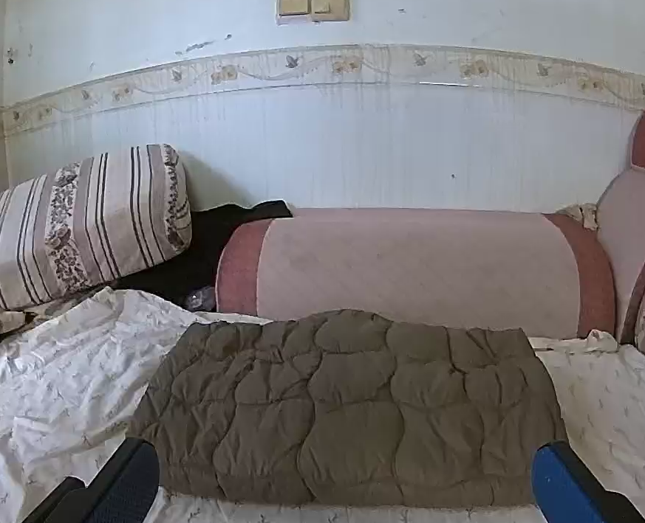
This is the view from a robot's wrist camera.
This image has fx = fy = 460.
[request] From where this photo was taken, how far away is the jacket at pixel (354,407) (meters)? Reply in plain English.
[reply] The distance between the lens and the jacket at pixel (354,407) is 0.488 m.
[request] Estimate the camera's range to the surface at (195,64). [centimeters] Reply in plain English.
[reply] The surface at (195,64) sits 106.1 cm from the camera.
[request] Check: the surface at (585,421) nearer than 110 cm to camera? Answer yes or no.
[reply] yes
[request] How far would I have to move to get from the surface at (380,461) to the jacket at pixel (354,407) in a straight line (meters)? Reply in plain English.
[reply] From the surface at (380,461) to the jacket at pixel (354,407) it is 0.073 m.
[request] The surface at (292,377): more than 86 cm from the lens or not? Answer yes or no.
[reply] no
